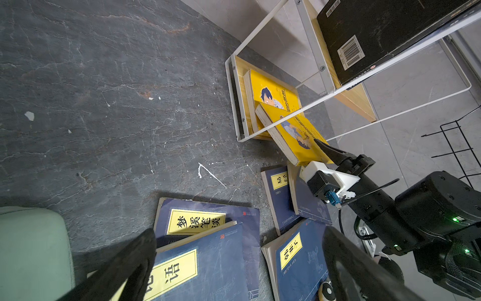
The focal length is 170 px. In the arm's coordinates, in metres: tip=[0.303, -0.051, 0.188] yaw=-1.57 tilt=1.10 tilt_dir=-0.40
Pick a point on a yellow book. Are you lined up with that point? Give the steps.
Yellow book: pixel (288, 138)
Going straight down, the gripper lands at: (154, 241)
Offset right in the image: about 0.179 m
Offset up in the image: about 0.160 m
Image right, in the arm's axes = (cos(yaw), sin(yaw)) = (cos(-1.57), sin(-1.57)) = (0.001, -1.000)
Image up, in the arm's axes = (-sin(yaw), cos(yaw)) = (1.000, 0.001)
Move = offset right * image right + offset up * image up = 0.179 * (0.001, -1.000) + 0.160 * (1.000, 0.001) = (0.160, -0.179) m
Target = tip + move = (0.303, -0.051) + (0.160, -0.179) = (0.463, -0.230) m
Length of the move = sqrt(0.160^2 + (-0.179)^2) = 0.240 m
Lined up (within 0.02 m)? 0.240 >= 0.02, so no
